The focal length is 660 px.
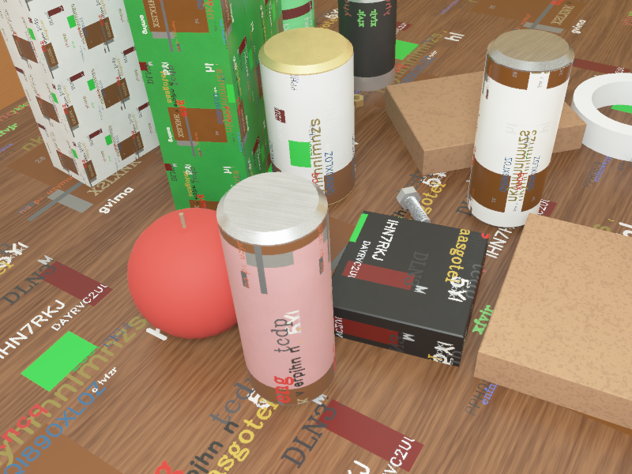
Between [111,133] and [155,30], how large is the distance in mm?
150

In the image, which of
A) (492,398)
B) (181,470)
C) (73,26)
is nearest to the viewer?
(181,470)

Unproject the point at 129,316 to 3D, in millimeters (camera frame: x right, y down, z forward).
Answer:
(-125, 53, 440)

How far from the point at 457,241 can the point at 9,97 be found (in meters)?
1.822

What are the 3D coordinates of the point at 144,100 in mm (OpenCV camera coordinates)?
(-145, -116, 557)

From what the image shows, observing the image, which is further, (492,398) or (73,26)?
(73,26)

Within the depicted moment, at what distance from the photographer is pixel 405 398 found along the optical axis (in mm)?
381

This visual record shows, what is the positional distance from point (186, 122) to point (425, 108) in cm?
21.5

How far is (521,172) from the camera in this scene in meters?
0.446

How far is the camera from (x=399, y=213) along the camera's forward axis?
504mm

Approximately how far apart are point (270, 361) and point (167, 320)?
0.072 meters

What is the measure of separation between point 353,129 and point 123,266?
0.644 feet

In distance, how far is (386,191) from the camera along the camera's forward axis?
0.525m

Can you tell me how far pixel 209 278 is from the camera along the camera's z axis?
375 millimetres

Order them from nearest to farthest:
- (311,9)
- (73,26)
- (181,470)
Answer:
(181,470)
(73,26)
(311,9)

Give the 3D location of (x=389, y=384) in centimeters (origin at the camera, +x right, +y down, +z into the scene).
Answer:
(4.4, 8.7, 38.9)

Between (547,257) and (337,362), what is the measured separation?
0.153 metres

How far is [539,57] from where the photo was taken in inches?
15.73

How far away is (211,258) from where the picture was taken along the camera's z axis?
0.377 meters

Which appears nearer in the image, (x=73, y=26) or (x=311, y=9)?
(x=73, y=26)

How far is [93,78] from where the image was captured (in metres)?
0.508

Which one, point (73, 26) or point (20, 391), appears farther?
point (73, 26)

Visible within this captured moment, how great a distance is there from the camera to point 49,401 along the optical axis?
392 millimetres
